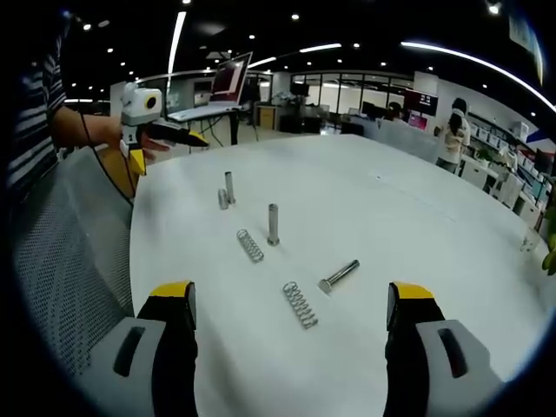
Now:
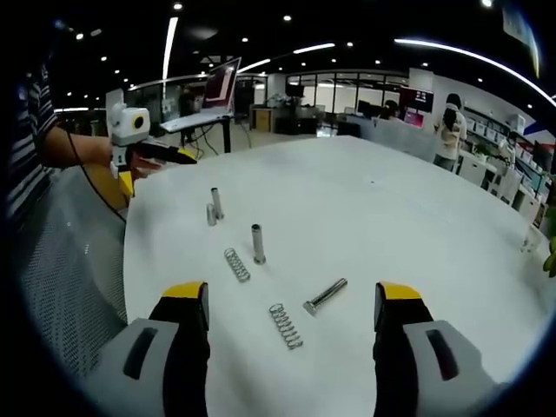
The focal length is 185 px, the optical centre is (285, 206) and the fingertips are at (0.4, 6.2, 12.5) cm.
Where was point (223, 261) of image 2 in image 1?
[236, 243]
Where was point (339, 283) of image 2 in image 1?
[352, 264]
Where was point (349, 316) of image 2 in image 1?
[362, 298]
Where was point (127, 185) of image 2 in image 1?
[138, 163]
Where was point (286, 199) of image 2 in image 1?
[296, 187]
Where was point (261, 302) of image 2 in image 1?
[275, 281]
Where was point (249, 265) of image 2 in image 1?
[263, 246]
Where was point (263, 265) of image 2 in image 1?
[276, 246]
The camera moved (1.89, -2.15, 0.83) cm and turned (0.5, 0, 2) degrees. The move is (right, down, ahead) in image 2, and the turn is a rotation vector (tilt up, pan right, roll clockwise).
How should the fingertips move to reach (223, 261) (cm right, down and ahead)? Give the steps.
Same point in image 1: (236, 243)
Lens distortion: too large to triangulate
Depth by eye ≈ 23.4 cm
Right of the camera ≈ -8.5 cm
Down from the camera ≈ 7.6 cm
Offset = (right, down, depth) - fingertips = (-8.5, 7.6, 23.4) - (0.4, 6.2, 12.5) = (-8.9, 1.4, 10.9) cm
Is that point where the fingertips would close? no
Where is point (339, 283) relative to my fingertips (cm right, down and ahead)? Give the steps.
Same point in image 1: (352, 264)
Lens distortion: too large to triangulate
Depth by eye ≈ 19.9 cm
Right of the camera ≈ 6.4 cm
Down from the camera ≈ 9.2 cm
Offset = (right, down, depth) - fingertips = (6.4, 9.2, 19.9) - (0.4, 6.2, 12.5) = (6.0, 3.0, 7.4) cm
Is that point where the fingertips would close? no
